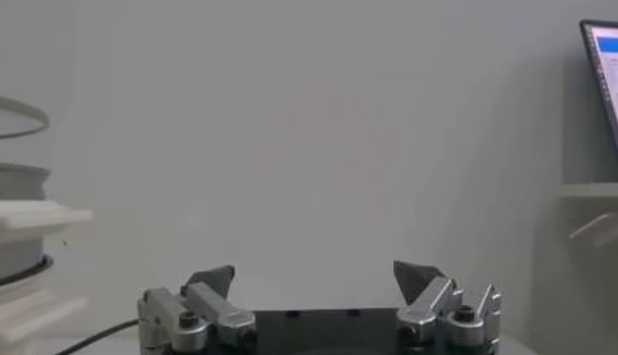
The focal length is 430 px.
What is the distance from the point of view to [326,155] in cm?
64.4

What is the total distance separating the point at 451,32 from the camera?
26.94 inches

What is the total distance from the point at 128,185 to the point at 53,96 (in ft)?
0.520

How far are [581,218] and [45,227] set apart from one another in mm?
765

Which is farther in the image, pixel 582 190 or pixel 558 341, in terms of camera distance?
pixel 558 341

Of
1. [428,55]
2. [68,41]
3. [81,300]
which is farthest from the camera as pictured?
[428,55]

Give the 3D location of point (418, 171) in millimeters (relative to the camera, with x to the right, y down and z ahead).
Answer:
(171, -10, 668)

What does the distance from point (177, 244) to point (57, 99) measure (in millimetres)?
261

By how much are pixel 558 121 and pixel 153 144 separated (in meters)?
0.649

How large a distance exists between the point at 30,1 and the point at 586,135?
88.0 cm

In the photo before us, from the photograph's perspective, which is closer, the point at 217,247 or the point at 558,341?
the point at 217,247

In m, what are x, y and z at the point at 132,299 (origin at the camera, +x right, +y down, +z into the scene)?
(-0.251, 0.173, 0.599)

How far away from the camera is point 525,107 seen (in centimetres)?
70.1

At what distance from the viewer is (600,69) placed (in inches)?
25.73

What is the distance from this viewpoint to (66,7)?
1.923ft

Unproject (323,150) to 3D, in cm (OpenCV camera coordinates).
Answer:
(2.2, -4.0, 64.4)

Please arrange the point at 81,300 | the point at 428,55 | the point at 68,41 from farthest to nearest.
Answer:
the point at 428,55
the point at 68,41
the point at 81,300

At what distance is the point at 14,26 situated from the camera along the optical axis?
1.885 feet

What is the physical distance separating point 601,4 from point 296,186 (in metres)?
0.619

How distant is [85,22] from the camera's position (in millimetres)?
590

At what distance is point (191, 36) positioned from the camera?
613mm

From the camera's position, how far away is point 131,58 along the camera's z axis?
1.967ft

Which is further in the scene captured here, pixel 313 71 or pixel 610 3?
pixel 610 3
